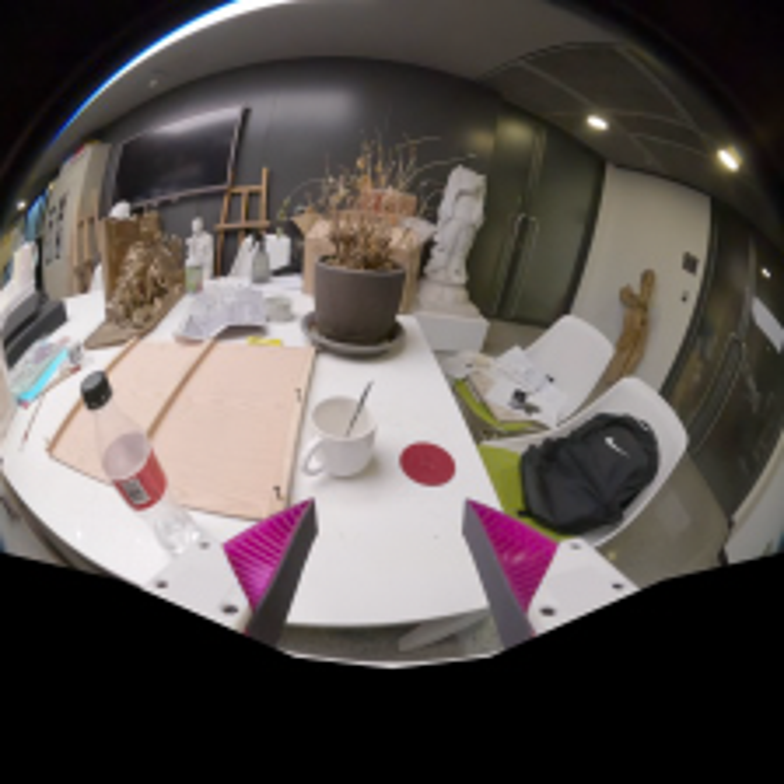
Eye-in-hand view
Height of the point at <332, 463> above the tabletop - 4 centimeters
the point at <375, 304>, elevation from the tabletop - 13 centimeters
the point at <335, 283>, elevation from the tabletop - 17 centimeters
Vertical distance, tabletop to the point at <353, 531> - 0 centimeters
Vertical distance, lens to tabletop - 36 centimeters
